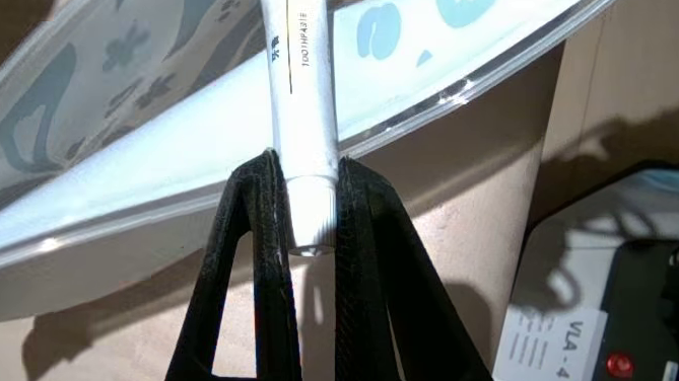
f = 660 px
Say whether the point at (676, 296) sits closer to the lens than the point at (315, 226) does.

No.

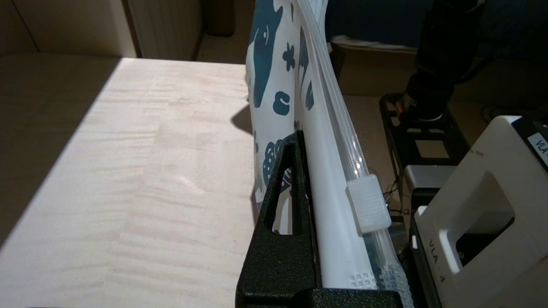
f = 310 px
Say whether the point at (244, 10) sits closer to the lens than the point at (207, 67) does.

No.

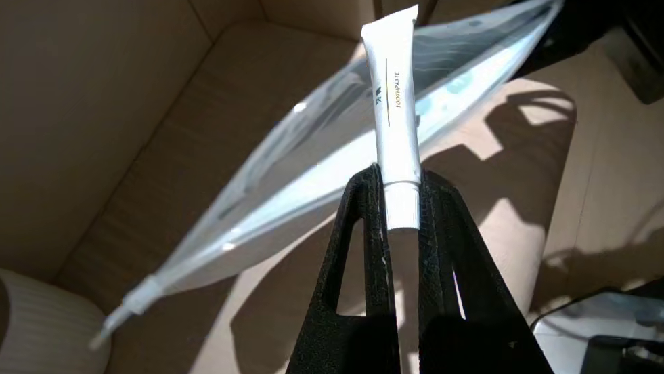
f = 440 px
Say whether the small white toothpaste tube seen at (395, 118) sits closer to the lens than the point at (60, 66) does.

Yes.

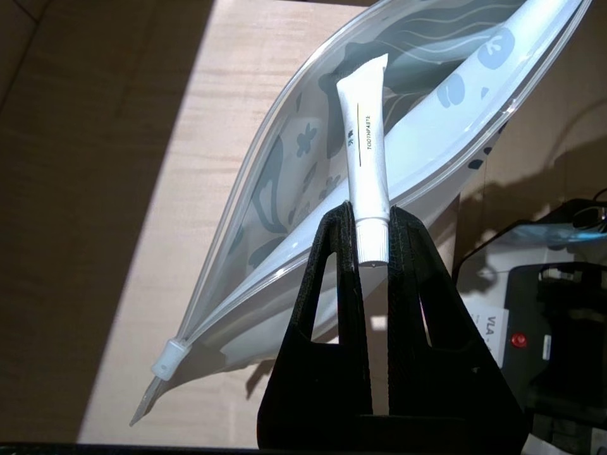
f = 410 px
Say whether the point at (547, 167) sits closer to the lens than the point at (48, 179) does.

No.

